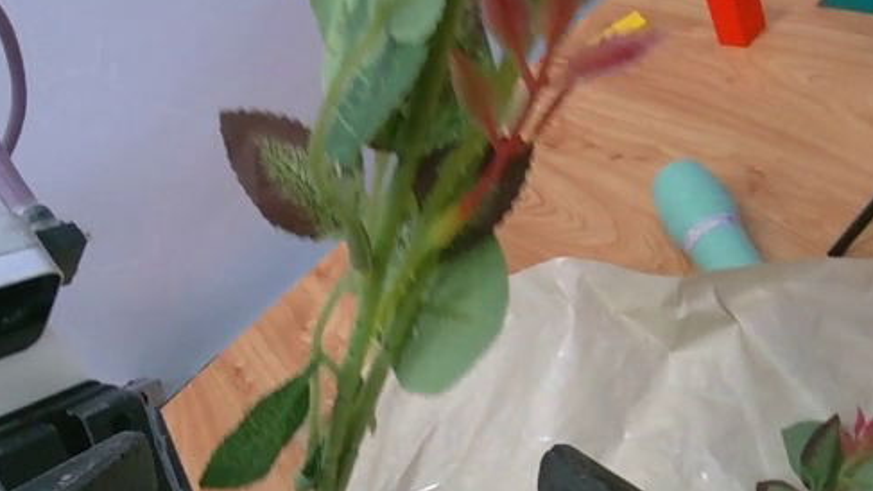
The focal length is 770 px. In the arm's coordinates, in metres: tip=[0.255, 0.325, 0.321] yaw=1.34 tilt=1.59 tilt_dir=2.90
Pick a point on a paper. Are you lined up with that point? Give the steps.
Paper: pixel (653, 371)
Going straight down, the gripper lands at: (343, 452)
Error right in the image ≈ 0.033 m
Error up in the image ≈ 0.207 m
Image right, in the arm's axes = (cos(yaw), sin(yaw)) = (cos(1.34), sin(1.34)) = (0.229, 0.973)
Image up, in the arm's axes = (-sin(yaw), cos(yaw)) = (-0.973, 0.229)
Move = error right · image right + error up · image up = 0.033 · (0.229, 0.973) + 0.207 · (-0.973, 0.229) = (-0.194, 0.080) m
Target = tip + move = (0.255, 0.325) + (-0.194, 0.080) = (0.061, 0.405) m
Length of the move = √((-0.194)² + 0.080²) = 0.210 m
Lined up (within 0.02 m)? 0.210 ≥ 0.02, so no
